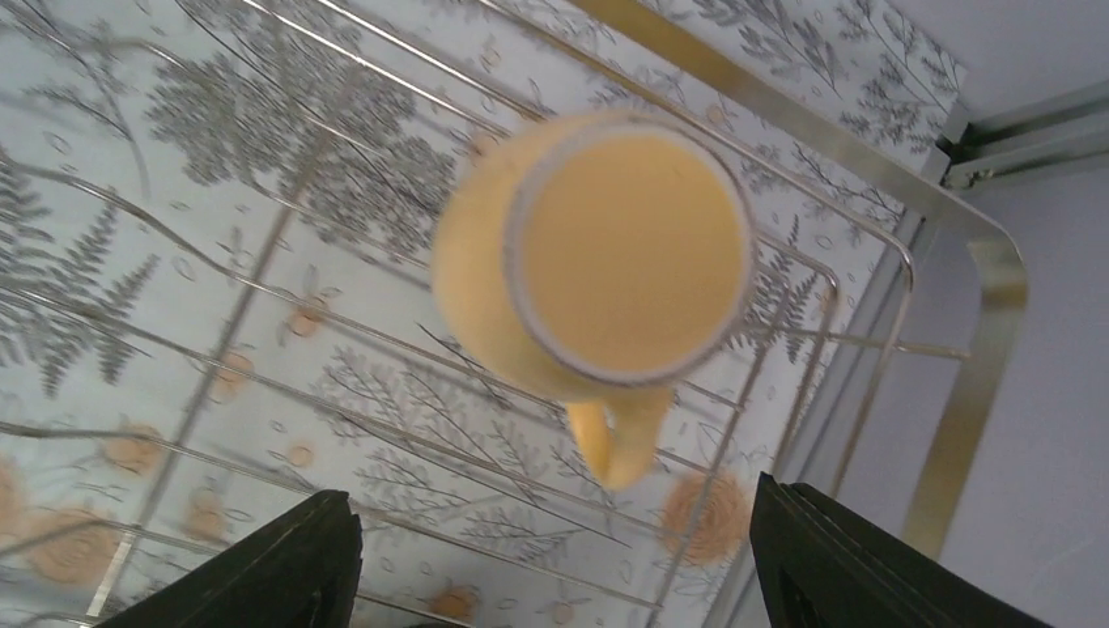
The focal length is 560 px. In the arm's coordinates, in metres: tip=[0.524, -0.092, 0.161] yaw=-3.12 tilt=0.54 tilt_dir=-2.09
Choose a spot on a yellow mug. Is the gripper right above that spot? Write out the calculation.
Yellow mug: pixel (594, 247)
Spot straight below the gripper: (471, 406)
Error right in the picture ≈ 0.010 m
Error up in the picture ≈ 0.049 m
Picture right, in the arm's axes = (cos(yaw), sin(yaw)) = (cos(-3.12), sin(-3.12)) = (-1.000, -0.022)
Picture up, in the arm's axes = (-sin(yaw), cos(yaw)) = (0.022, -1.000)
Move = error right × picture right + error up × picture up = 0.010 × (-1.000, -0.022) + 0.049 × (0.022, -1.000) = (-0.009, -0.049) m
Goal = tip + move = (0.524, -0.092) + (-0.009, -0.049) = (0.515, -0.141) m
Distance to move = √((-0.009)² + (-0.049)²) = 0.050 m
Lined up (within 0.02 m)? 0.050 ≥ 0.02, so no
